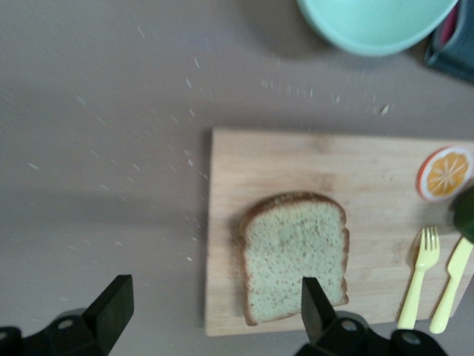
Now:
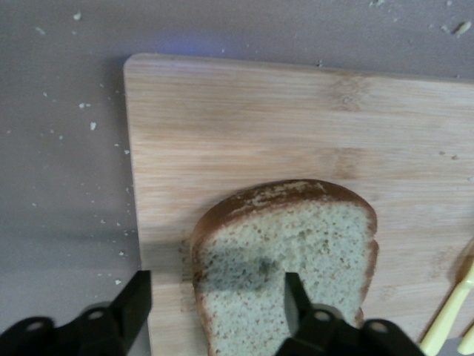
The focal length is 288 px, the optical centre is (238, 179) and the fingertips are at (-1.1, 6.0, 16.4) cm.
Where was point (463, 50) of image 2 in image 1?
[386, 120]
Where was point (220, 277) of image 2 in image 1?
[256, 247]
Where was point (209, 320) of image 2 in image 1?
[247, 278]
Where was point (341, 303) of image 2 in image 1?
[330, 272]
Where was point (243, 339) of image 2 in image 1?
[268, 296]
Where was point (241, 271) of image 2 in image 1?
[268, 244]
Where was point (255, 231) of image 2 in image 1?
[276, 218]
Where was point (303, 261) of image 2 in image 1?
[303, 239]
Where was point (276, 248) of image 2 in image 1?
[288, 231]
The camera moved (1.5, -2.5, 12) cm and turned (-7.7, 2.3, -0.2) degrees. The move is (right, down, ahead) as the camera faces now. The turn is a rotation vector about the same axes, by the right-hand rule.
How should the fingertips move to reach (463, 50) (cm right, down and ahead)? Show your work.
Match in image 1: (386, 120)
Lens distortion: small
With the camera's turn undone = (386, 120) rotated by (7.7, -2.3, 0.2) degrees = (377, 80)
Disparity in x = 377 - 463 = -86 px
Pixels from centre = 377 - 238 = 139 px
Depth = (focal length * move right - pixels from centre * move ahead) / disparity = (288 * 1.5 - 139 * 12) / (-86) = (432 - 1668) / (-86) = -1236 / (-86) = 14.4 cm
Right of the camera ≈ 11.4 cm
Down from the camera ≈ -6.5 cm
Offset = (right, down, depth) - fingertips = (11.4, -6.5, 14.4) - (-1.1, 6.0, 16.4) = (12.5, -12.5, -2.0) cm
Between the fingers? no
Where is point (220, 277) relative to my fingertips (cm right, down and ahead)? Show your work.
Match in image 1: (256, 247)
Lens distortion: small
With the camera's turn undone = (256, 247) rotated by (7.7, -2.3, 0.2) degrees = (244, 207)
Disparity in y = 207 - 277 = -70 px
Pixels from centre = 207 - 179 = 28 px
Depth = (focal length * move down - pixels from centre * move ahead) / disparity = (288 * (-2.5) - 28 * 12) / (-70) = (-720 - 336) / (-70) = -1056 / (-70) = 15.1 cm
Right of the camera = (x - centre x) * depth / focal length = (220 - 238) * 15.1 / 288 = -0.9 cm
Down from the camera = (y - centre y) * depth / focal length = (277 - 179) * 15.1 / 288 = 5.1 cm
Offset = (right, down, depth) - fingertips = (-0.9, 5.1, 15.1) - (-1.1, 6.0, 16.4) = (0.2, -0.9, -1.3) cm
Between the fingers? yes
